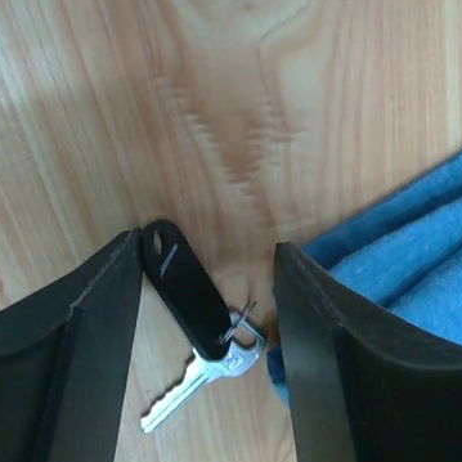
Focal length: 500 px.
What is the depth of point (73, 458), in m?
0.082
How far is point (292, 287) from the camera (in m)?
0.112
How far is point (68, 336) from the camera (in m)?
0.079
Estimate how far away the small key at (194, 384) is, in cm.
17.5
